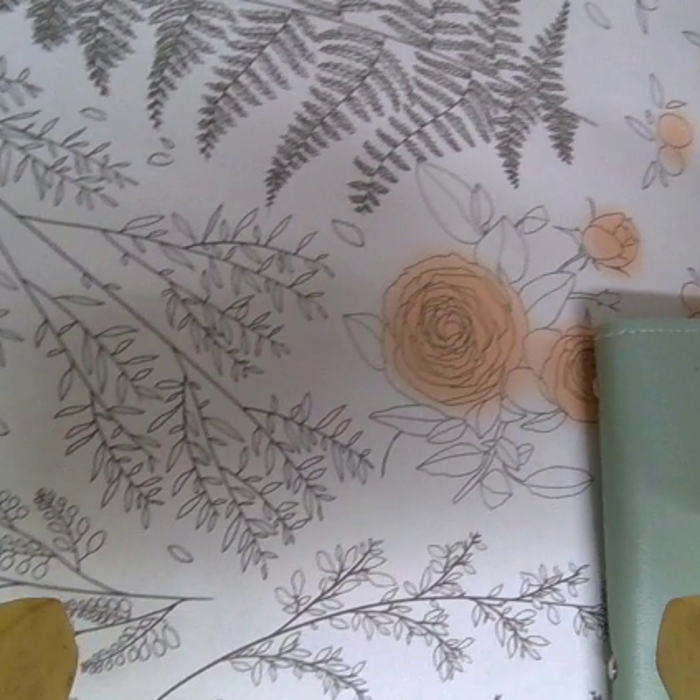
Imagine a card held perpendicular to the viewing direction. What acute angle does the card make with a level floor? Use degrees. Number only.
18
